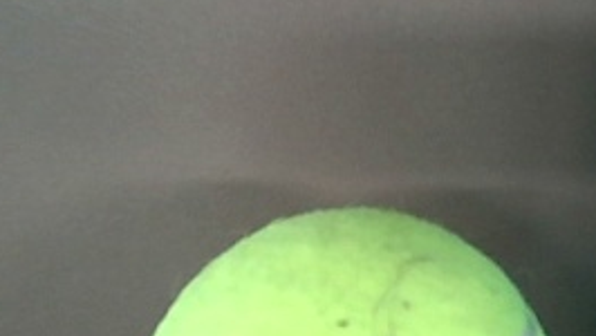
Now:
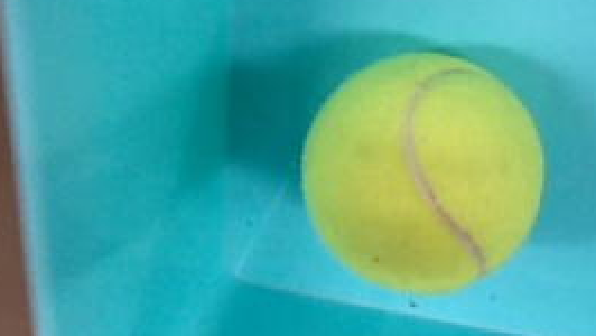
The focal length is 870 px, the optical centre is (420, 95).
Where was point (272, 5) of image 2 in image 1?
out of view
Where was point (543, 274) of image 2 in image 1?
out of view
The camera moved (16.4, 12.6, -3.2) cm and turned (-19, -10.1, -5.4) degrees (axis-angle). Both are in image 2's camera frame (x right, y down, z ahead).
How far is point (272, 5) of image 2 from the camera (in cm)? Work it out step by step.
In image 1: out of view, so can't triangulate
Depth ≈ 25.2 cm
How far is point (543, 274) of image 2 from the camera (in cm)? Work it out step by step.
In image 1: out of view, so can't triangulate
Depth ≈ 28.1 cm
